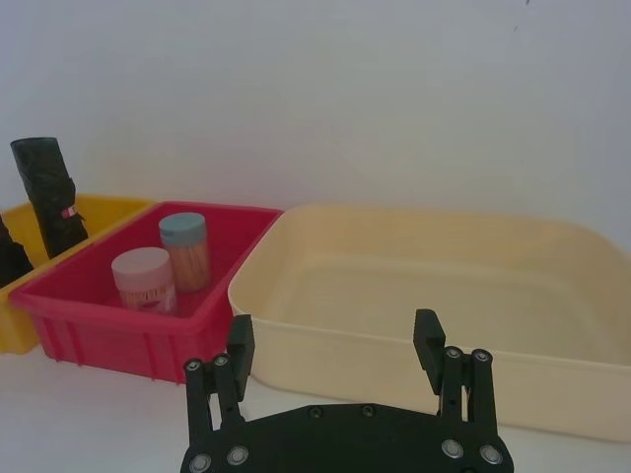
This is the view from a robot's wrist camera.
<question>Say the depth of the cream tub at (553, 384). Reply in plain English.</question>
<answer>Roughly 0.255 m from the viewpoint.</answer>
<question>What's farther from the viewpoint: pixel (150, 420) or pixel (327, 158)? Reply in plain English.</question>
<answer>I think pixel (327, 158).</answer>
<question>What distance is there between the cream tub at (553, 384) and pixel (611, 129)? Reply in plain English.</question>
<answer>Best guess: 0.334 m.</answer>
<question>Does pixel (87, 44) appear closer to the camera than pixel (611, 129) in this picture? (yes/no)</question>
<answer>no</answer>
